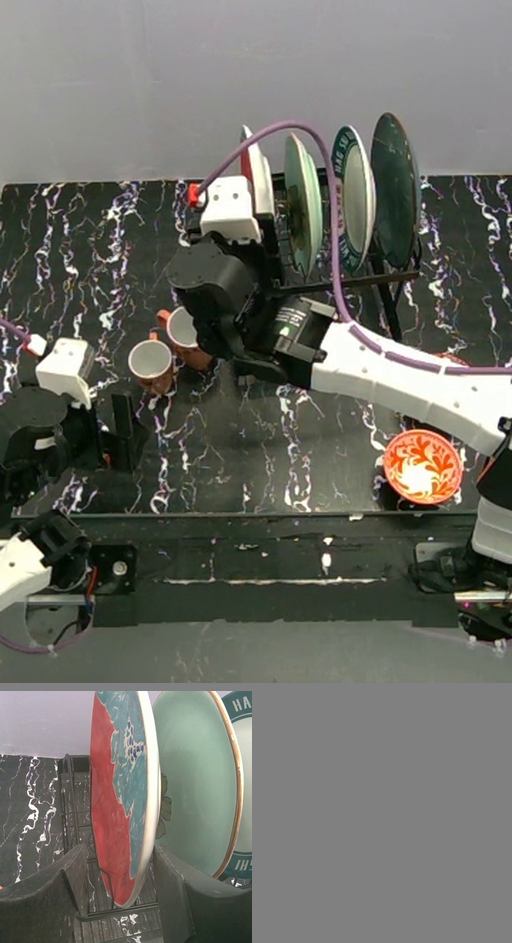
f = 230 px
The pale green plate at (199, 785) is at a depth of 0.189 m.
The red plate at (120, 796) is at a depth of 0.182 m.
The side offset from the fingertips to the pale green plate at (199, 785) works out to 0.073 m right.
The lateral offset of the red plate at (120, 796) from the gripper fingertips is 0.007 m right.
